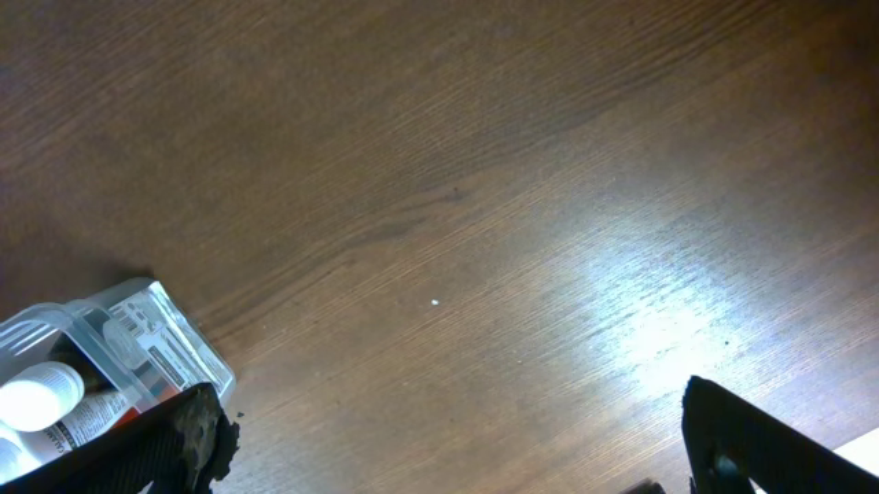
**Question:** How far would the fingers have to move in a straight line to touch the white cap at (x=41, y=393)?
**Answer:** 0.235 metres

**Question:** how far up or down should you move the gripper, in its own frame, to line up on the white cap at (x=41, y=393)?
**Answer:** down by 0.087 metres

